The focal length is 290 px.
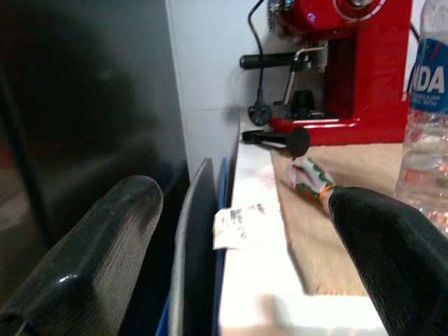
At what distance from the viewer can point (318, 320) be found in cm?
16.6

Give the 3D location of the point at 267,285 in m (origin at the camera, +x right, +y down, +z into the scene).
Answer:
(0.028, 0.079, 0.193)

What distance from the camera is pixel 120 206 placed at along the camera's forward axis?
0.07m

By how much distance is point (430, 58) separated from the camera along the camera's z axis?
0.18m

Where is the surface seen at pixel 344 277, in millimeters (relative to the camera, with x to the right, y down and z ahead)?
(81, 74, 194)

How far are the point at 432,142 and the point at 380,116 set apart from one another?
0.31m

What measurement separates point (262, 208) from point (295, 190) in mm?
48

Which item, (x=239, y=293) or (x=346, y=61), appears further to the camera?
(x=346, y=61)

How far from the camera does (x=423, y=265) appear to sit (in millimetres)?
60

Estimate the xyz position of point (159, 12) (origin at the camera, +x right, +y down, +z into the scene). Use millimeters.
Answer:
(-133, -316, 571)

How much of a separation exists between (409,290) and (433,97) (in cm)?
16.8

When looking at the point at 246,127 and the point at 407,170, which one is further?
the point at 246,127

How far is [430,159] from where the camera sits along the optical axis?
7.70 inches

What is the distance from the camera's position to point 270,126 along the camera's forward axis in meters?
0.58

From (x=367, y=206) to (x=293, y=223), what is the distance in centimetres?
18.1

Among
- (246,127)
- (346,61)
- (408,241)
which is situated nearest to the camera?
(408,241)

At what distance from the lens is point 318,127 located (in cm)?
48.6

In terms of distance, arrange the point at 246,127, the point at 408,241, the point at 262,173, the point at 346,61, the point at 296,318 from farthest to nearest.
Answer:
the point at 246,127, the point at 346,61, the point at 262,173, the point at 296,318, the point at 408,241

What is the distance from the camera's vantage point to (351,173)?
14.56 inches

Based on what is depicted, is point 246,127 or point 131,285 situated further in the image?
point 246,127

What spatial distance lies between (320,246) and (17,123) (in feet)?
0.77

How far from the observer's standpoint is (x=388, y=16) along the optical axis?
1.405 feet

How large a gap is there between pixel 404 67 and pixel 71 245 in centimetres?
53.3
